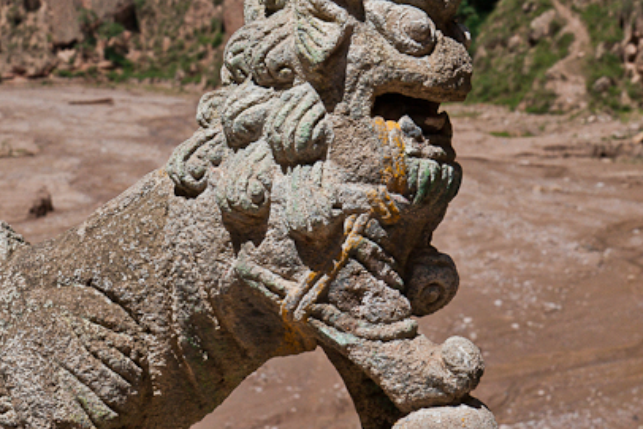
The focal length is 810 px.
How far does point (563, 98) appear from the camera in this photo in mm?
20411

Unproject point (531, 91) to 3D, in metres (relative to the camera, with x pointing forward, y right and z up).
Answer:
(21.37, 5.50, 3.25)

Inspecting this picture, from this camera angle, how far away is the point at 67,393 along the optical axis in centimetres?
298

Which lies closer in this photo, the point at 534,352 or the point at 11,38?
the point at 534,352

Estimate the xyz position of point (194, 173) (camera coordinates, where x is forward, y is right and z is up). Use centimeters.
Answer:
(289, -46, 15)

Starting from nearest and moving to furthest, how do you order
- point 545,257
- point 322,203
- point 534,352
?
point 322,203 → point 534,352 → point 545,257

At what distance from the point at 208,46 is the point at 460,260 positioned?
2646 centimetres

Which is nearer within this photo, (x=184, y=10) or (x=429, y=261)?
(x=429, y=261)

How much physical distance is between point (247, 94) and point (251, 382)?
191 inches

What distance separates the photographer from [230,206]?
9.00ft

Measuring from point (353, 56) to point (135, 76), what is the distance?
1340 inches

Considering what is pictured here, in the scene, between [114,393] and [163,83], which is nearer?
[114,393]

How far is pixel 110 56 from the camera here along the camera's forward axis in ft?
119

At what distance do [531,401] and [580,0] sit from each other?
729 inches

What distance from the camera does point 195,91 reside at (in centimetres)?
3192

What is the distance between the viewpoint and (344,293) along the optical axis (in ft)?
9.01

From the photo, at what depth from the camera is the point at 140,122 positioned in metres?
22.4

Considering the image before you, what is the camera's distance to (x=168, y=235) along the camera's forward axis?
2.97 metres

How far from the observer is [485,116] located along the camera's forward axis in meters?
20.9

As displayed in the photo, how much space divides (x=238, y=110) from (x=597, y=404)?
496cm

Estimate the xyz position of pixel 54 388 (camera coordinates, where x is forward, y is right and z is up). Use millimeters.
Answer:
(2990, -991, -647)

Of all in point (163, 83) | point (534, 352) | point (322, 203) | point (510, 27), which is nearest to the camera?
point (322, 203)

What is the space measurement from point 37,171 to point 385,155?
14.2 m
